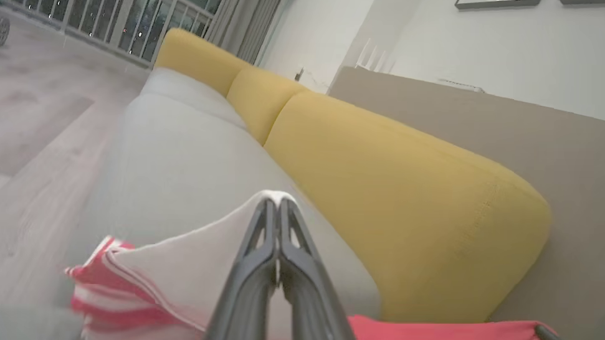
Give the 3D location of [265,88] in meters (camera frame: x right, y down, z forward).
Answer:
(-0.221, -0.496, 1.851)

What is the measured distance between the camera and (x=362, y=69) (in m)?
1.691

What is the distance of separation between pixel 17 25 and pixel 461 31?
3769mm

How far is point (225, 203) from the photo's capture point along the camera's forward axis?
22.30 inches

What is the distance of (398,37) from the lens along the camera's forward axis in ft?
6.381

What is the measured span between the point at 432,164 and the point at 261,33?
3.255m

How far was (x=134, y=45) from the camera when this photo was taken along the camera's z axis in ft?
10.706

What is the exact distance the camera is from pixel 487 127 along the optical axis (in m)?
0.996

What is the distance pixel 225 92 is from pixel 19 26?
7.276 ft

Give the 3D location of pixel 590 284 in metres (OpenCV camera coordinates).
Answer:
(0.621, 0.248, 0.667)

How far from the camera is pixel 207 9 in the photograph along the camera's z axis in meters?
3.423

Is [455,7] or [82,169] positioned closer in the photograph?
[82,169]

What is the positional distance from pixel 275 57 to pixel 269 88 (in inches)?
50.20

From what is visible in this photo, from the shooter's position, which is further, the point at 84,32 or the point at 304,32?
the point at 84,32

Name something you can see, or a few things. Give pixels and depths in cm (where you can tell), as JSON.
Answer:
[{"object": "yellow back cushion", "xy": [393, 195], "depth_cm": 77.5}, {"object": "garment", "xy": [175, 269]}]

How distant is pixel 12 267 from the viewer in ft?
1.981

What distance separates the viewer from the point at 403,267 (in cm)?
67.8

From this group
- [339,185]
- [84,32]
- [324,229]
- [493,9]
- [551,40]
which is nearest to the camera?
[324,229]
